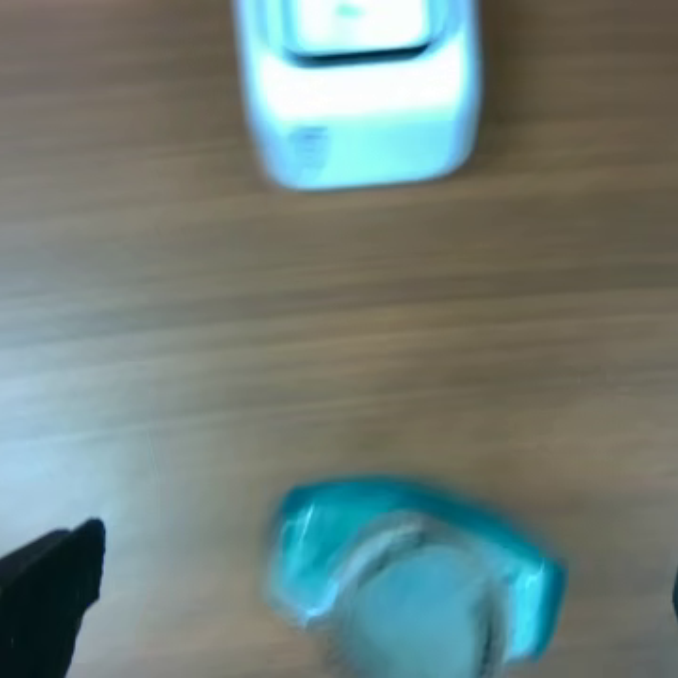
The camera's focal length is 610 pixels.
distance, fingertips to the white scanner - 22 cm
